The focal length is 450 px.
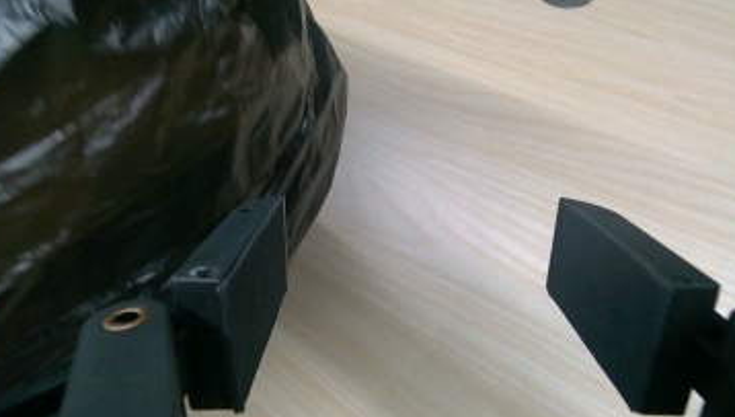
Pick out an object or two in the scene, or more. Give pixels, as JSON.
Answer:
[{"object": "bag", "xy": [115, 132]}]

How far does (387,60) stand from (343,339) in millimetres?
237

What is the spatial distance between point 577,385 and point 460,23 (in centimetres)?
30.2

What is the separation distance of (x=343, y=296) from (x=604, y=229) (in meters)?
0.206

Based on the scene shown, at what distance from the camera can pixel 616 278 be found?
79mm

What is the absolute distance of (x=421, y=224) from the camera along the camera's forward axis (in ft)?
0.957

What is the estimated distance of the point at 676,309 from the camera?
0.067m

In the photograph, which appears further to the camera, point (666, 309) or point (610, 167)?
point (610, 167)

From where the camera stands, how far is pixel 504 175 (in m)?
0.300

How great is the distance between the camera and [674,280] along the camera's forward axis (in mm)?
67

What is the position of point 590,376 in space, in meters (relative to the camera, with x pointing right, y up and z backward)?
(0.115, -0.087, -0.229)

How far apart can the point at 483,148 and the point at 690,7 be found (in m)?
0.224

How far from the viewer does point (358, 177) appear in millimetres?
319

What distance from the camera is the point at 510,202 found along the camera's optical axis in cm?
28.9

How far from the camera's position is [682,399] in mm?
71

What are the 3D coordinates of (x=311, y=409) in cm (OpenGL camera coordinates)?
(-3.0, -10.8, -24.4)

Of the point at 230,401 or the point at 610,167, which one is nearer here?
the point at 230,401

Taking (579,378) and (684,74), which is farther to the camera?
(684,74)
